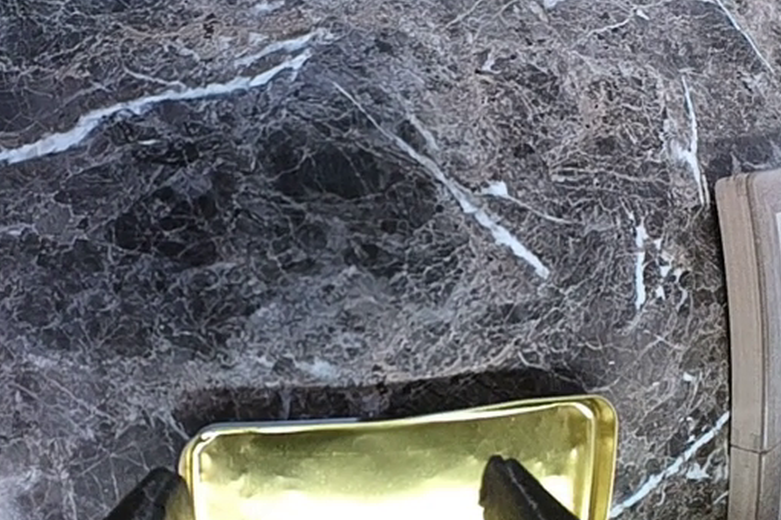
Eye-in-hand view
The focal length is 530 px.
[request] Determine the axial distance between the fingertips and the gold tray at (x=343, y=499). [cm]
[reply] About 5.7 cm
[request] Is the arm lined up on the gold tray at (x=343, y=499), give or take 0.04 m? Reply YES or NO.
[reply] NO
